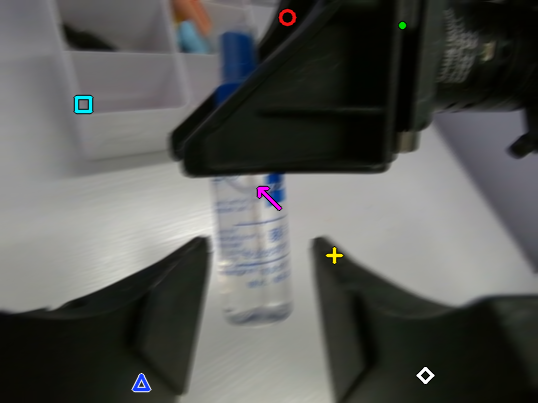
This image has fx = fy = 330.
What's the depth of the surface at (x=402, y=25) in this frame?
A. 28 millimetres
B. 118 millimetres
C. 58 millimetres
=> B
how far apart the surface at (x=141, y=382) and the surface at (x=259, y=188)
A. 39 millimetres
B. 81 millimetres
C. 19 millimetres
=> B
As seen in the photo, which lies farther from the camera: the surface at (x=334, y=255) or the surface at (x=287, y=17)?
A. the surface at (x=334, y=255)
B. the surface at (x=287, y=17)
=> B
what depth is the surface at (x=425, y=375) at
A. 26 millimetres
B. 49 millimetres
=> B
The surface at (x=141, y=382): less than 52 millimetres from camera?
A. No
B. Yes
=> A
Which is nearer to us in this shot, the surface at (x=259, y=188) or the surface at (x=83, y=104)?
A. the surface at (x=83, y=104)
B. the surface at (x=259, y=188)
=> B
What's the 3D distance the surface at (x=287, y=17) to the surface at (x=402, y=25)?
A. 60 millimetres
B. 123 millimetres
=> A
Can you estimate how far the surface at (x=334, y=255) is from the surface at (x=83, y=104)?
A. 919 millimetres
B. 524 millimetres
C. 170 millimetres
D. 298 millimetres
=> D
